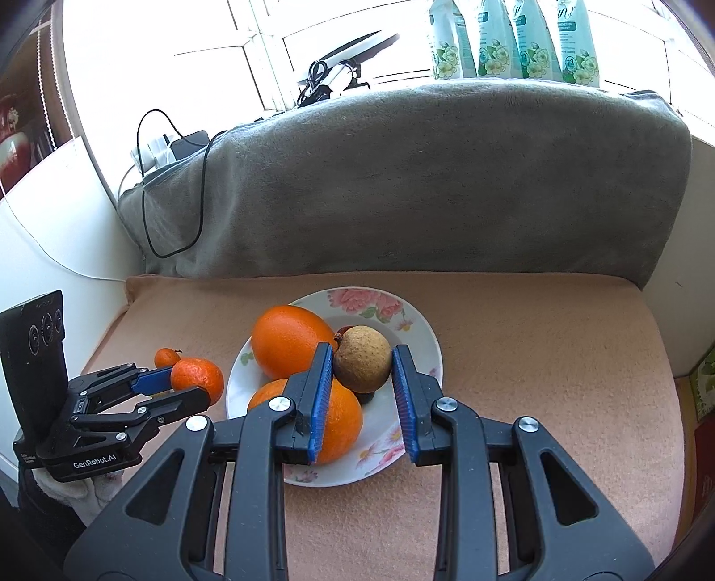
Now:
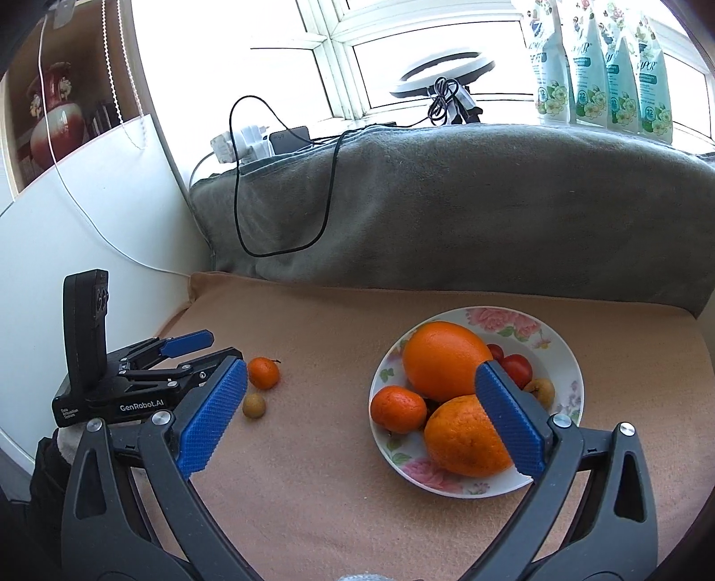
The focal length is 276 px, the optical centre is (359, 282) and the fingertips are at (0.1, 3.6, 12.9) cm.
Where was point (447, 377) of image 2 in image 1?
[277, 361]
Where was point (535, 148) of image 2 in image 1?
[368, 112]
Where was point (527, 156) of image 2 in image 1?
[359, 123]
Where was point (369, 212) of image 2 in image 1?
[232, 206]
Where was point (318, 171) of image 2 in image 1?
[195, 174]
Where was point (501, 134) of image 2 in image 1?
[334, 107]
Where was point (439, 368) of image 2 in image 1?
[269, 352]
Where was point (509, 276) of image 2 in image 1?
[378, 253]
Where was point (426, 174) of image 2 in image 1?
[266, 163]
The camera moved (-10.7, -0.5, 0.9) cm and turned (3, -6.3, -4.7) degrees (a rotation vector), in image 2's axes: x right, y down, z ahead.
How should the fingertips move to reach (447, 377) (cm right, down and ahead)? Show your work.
Match in image 1: (277, 361)
Lens distortion: too large to triangulate
Depth by eye: about 18.4 cm
Right of the camera: about 6.4 cm
Down from the camera: about 6.9 cm
Offset = (right, down, depth) - fingertips = (6.4, 6.9, 18.4) - (0.1, 3.6, 12.9) = (6.3, 3.3, 5.5) cm
Between the fingers? no
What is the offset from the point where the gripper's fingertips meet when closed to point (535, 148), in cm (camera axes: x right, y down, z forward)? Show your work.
Match in image 1: (368, 112)
Lens distortion: too large to triangulate
Depth by eye: about 17.1 cm
Right of the camera: about 14.4 cm
Down from the camera: about -10.9 cm
Offset = (right, down, depth) - fingertips = (14.4, -10.9, 17.1) - (0.1, 3.6, 12.9) = (14.3, -14.5, 4.2) cm
Between the fingers? no
